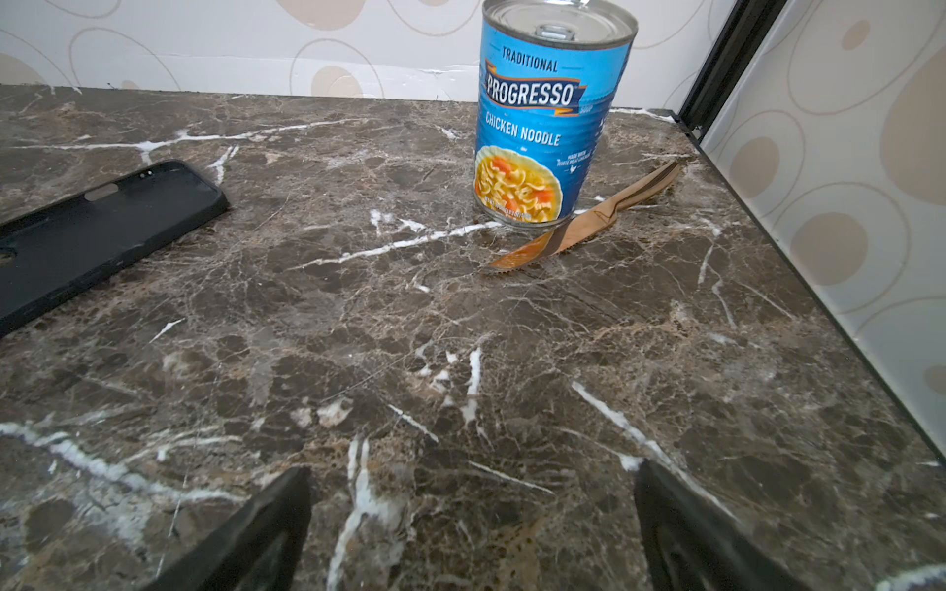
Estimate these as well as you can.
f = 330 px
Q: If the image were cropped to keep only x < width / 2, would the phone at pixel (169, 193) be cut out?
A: no
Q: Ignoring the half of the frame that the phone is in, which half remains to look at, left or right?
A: right
